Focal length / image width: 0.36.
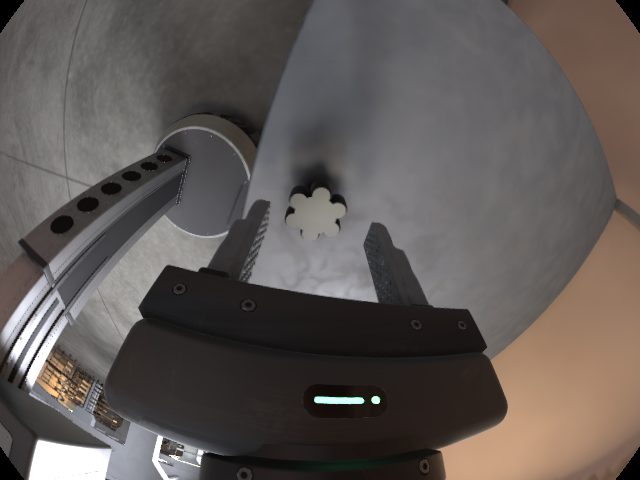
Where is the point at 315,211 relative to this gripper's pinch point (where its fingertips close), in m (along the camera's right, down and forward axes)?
(-0.003, -0.011, 0.019)

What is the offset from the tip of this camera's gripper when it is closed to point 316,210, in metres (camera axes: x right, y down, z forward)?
(-0.002, -0.011, 0.018)

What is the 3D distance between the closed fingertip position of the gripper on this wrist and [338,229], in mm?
32

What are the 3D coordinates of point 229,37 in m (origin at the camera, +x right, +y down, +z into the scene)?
(-0.389, -0.870, 0.658)

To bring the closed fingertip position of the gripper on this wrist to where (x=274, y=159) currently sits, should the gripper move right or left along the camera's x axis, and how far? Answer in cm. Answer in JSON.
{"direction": "left", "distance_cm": 3.6}

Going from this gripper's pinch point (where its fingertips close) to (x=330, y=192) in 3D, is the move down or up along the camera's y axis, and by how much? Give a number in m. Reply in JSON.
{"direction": "up", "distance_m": 0.024}

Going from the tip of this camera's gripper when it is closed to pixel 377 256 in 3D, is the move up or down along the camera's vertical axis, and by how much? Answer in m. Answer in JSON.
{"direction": "down", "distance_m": 0.020}

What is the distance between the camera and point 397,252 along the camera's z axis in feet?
0.403

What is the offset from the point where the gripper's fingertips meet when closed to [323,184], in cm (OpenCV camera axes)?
(0.3, -2.9, 1.0)

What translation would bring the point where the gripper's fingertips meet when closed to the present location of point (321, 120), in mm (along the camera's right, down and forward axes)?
(2, -80, 6)

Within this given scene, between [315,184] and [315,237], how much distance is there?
4.3 cm

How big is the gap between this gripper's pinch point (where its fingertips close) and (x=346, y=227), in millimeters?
64

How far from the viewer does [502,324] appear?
0.335 m

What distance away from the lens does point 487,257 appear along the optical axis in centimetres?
23.6

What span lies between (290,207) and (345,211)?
0.044 m

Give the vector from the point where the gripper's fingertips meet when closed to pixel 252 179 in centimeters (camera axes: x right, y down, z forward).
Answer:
(-5.7, -4.1, 3.2)

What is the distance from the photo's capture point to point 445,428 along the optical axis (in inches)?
1.39

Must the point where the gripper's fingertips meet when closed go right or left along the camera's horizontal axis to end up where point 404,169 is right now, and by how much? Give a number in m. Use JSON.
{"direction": "right", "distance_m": 0.072}

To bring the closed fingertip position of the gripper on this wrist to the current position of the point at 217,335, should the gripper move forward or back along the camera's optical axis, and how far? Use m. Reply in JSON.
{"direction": "back", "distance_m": 0.103}
